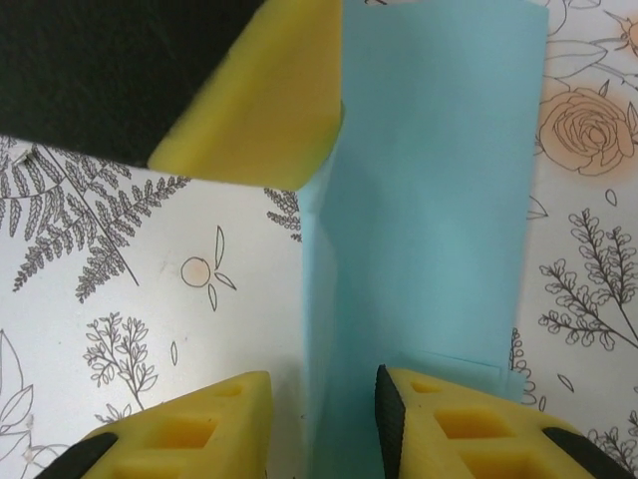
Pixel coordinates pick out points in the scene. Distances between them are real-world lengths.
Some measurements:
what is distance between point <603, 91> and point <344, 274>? 9.2 cm
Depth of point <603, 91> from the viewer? 11.2 cm
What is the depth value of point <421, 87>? 11.5 cm
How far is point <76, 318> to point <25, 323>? 1.4 cm
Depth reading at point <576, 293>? 9.9 cm
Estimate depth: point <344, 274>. 10.3 cm
